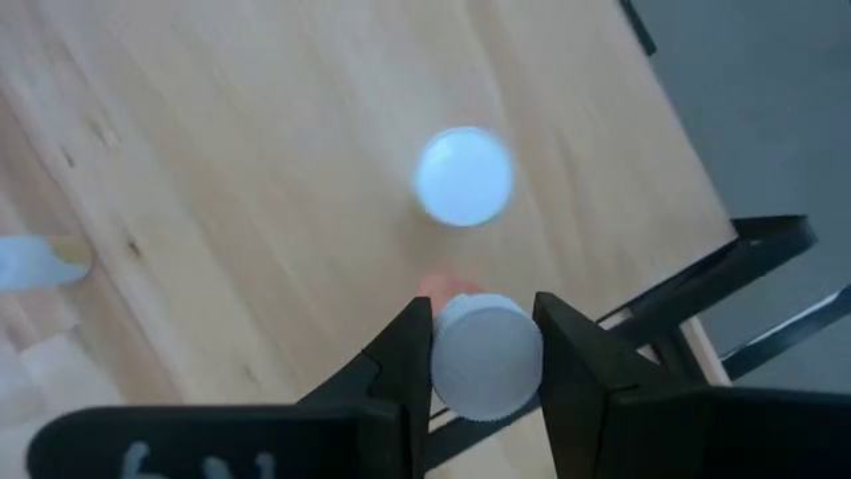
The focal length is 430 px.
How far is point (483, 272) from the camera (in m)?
0.173
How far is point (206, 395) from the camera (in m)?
0.307
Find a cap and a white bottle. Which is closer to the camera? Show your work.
Cap: at (466, 172), depth ≈ 11.1 cm
White bottle: at (45, 261), depth ≈ 26.0 cm
Compare the depths: 11.1 < 26.0
Closer: cap
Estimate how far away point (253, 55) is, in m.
0.167
